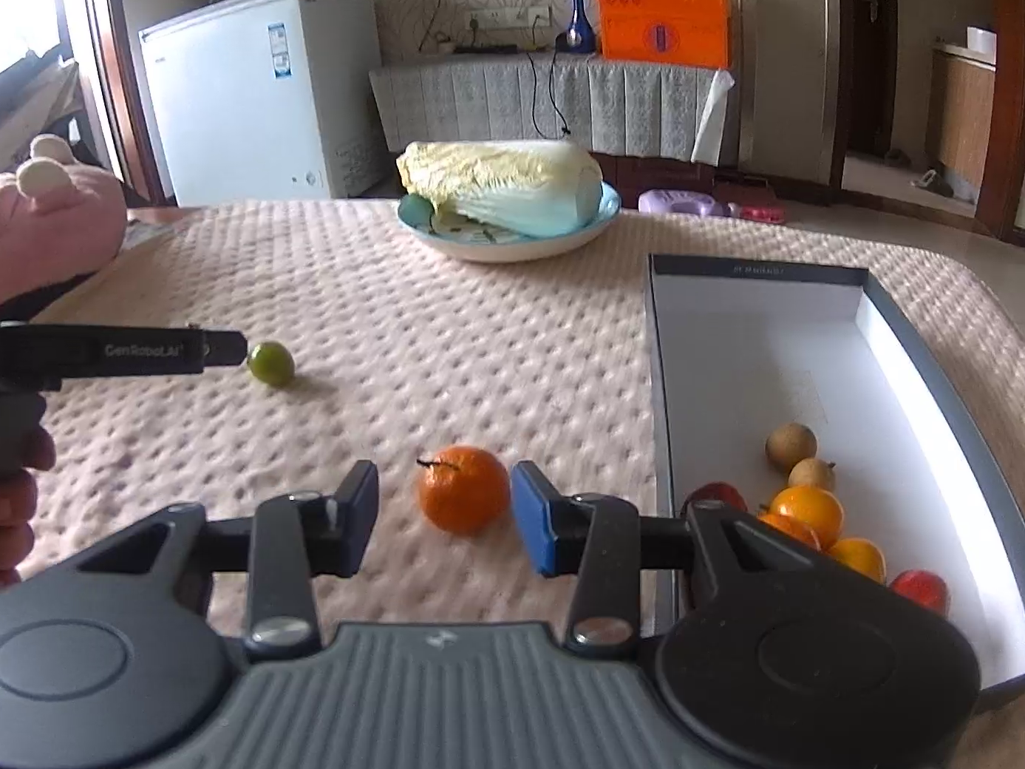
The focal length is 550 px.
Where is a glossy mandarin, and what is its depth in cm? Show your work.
Location: (462, 488)
Edge pixels: (463, 444), (463, 536)
Size in pixels = 536 - 444 = 92 px
Physical size: about 4.0 cm
Depth = focal length * physical size / size in pixels = 550 * 4.0 / 92 = 23.9 cm
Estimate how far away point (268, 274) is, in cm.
48.1
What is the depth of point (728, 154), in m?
1.767
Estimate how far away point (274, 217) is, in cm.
61.3
